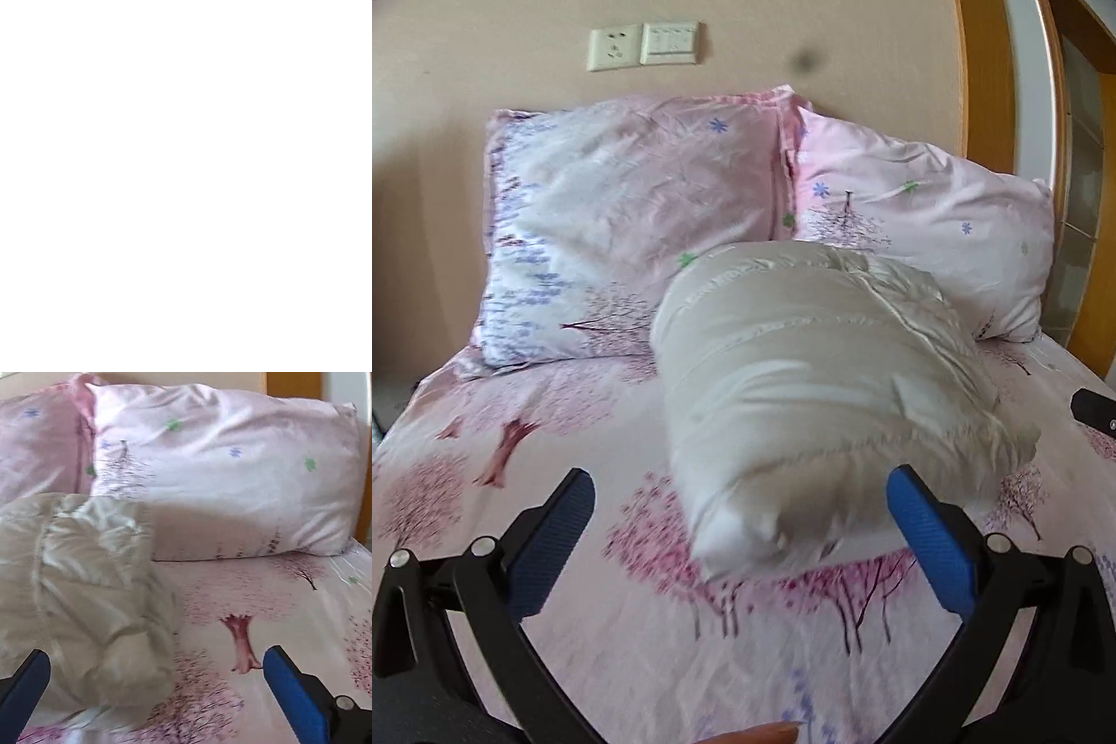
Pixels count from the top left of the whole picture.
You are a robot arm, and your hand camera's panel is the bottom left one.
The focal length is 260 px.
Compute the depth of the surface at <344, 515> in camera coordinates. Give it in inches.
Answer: 17.6 inches
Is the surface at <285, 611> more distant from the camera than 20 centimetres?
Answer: yep
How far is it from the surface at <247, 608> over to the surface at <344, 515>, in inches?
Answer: 11.6 inches
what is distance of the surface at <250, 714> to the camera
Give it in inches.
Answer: 8.4 inches
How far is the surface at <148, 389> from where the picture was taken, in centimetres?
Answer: 35.9 centimetres
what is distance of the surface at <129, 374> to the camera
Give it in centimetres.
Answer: 43.0 centimetres
